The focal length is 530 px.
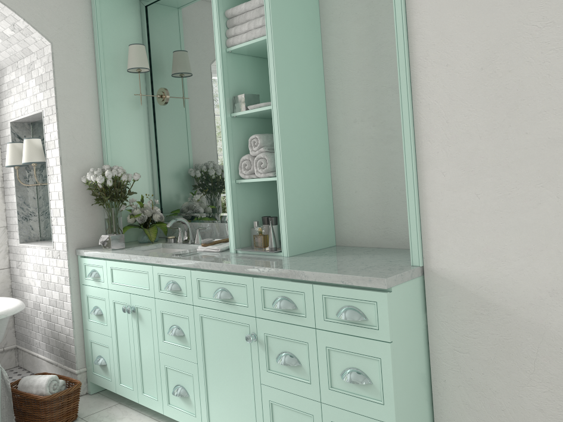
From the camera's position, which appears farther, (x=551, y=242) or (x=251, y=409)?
(x=251, y=409)

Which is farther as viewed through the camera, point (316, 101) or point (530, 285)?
point (316, 101)

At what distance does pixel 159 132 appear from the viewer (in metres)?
4.48

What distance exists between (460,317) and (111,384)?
2701mm

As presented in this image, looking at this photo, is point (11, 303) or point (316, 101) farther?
point (11, 303)

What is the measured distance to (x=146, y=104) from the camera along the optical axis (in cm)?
454

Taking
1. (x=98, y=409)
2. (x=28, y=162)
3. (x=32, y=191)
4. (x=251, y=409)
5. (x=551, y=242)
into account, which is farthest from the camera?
(x=32, y=191)

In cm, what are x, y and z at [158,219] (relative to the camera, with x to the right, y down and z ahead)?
(-99, 7, 423)

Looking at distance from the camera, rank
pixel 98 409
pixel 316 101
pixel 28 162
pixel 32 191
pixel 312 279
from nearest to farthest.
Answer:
pixel 312 279 → pixel 316 101 → pixel 98 409 → pixel 28 162 → pixel 32 191

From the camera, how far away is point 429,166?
7.77ft

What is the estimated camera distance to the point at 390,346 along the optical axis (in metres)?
2.25

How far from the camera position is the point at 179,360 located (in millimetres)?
3314

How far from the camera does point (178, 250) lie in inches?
159

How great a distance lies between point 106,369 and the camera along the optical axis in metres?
3.98

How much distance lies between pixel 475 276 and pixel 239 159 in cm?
163

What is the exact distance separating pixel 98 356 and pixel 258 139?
7.15 feet

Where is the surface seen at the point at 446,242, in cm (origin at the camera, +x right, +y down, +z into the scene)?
(73, 14, 235)

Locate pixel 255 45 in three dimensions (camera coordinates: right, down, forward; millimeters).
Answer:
(-158, -997, 3137)

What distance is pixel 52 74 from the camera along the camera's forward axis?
4.01m

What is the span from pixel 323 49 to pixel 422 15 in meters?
0.99

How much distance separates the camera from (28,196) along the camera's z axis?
4.77m

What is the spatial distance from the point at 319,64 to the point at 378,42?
0.41 meters

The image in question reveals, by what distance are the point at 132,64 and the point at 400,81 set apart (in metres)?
2.53
